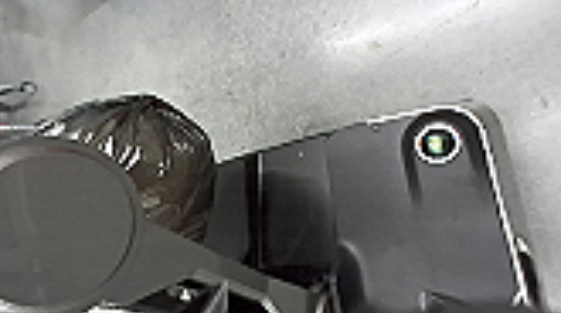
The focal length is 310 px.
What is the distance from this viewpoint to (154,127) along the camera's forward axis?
38.0cm

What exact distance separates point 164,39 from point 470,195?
46.83 inches

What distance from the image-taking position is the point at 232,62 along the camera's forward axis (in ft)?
3.28

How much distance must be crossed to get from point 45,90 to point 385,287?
224.0 cm

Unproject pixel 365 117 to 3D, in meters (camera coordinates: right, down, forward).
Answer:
(0.209, -0.097, 0.756)

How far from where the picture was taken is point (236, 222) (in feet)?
2.09

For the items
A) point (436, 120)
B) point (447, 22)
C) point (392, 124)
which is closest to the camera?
point (436, 120)

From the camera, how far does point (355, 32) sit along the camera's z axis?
2.522ft

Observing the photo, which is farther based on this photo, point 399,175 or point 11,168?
point 399,175

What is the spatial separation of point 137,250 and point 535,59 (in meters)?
0.72

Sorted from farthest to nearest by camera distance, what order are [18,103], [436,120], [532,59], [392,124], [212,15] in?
[18,103]
[212,15]
[532,59]
[392,124]
[436,120]

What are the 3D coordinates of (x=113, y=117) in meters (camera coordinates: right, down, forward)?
(-0.199, -0.047, 0.366)

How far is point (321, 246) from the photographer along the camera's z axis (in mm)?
533

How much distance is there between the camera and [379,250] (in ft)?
1.46

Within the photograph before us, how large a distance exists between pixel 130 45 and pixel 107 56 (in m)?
0.21

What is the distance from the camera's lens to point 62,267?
0.701 ft

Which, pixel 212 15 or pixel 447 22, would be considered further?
pixel 212 15

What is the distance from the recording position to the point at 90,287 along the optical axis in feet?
0.73

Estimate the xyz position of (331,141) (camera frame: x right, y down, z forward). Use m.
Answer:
(0.087, -0.026, 0.522)

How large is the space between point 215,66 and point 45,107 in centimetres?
149.4

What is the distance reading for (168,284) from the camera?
27.6cm

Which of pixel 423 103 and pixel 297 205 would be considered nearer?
pixel 297 205

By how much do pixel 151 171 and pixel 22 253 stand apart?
7.01 inches
